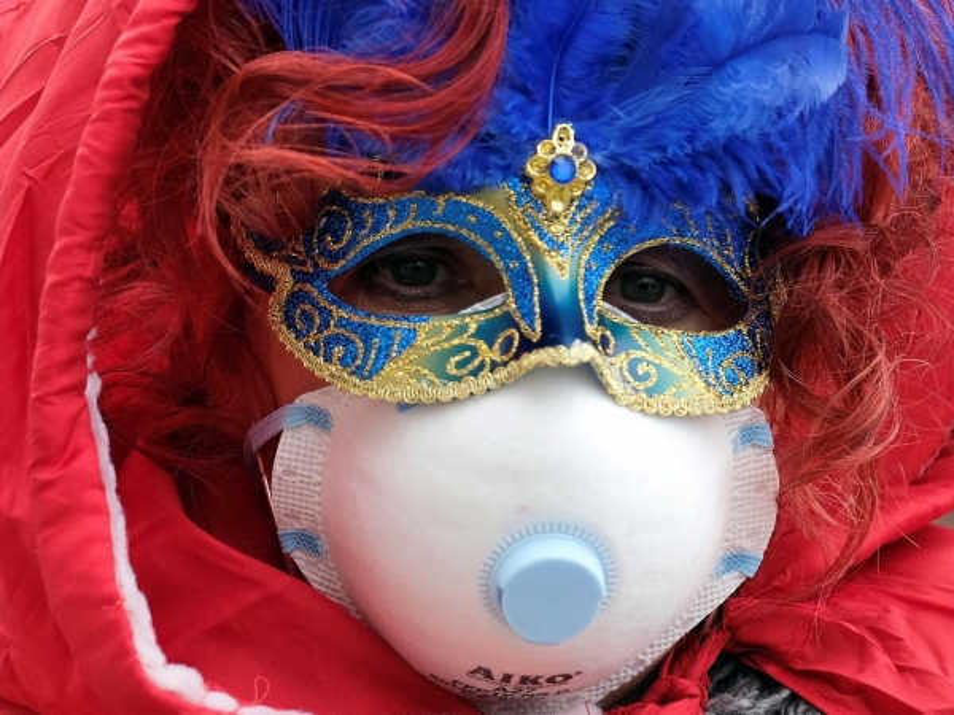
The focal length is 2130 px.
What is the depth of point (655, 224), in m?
0.698
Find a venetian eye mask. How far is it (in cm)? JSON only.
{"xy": [528, 302], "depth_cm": 67.8}
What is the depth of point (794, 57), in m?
0.689
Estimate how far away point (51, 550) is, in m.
0.653
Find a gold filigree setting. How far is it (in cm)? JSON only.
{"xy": [560, 170], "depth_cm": 67.6}
